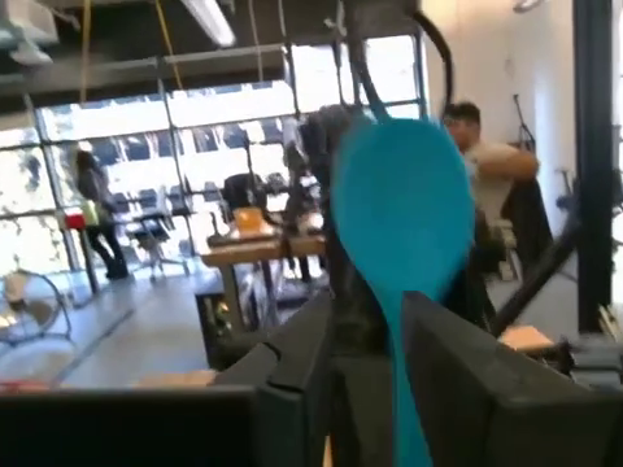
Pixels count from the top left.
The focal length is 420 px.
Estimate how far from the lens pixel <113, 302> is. 13.3ft.
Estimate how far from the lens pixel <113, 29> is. 13.7ft.
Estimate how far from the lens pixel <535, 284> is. 1.9ft.
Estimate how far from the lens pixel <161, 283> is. 14.7ft.
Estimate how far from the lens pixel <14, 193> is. 14.3ft.
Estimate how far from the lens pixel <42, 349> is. 10.4ft.
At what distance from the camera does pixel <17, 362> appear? 9.9ft.
